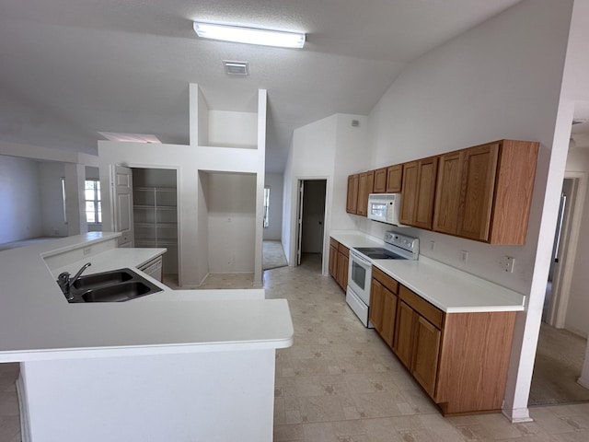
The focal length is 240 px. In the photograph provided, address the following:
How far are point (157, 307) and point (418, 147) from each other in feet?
11.0

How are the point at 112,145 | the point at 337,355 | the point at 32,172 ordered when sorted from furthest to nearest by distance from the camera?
the point at 32,172, the point at 112,145, the point at 337,355

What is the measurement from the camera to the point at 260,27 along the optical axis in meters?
2.66

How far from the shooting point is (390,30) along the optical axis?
8.93ft

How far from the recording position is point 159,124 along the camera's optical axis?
17.5 ft

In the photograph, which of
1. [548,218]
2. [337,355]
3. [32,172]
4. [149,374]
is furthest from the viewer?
[32,172]

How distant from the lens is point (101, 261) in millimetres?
2490

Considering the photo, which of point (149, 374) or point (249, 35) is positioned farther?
point (249, 35)

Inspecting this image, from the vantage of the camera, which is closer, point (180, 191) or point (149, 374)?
point (149, 374)

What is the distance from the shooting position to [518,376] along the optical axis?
6.01 ft

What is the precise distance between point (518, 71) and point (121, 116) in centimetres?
622

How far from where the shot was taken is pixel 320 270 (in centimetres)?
555

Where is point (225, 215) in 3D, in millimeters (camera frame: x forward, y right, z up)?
(5059, -1426, 105)

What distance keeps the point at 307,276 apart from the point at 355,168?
2431 millimetres

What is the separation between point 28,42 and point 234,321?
458 cm

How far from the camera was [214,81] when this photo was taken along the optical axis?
382 centimetres

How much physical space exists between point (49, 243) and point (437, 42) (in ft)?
15.5

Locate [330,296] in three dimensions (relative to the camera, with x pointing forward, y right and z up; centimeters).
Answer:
(408, 61, -127)

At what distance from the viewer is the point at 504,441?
1.70m

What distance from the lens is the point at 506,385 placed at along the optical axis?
6.25 feet

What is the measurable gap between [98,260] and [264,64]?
324cm

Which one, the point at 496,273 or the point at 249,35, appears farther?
the point at 249,35

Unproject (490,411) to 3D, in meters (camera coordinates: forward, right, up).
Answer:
(1.92, 1.55, -1.50)
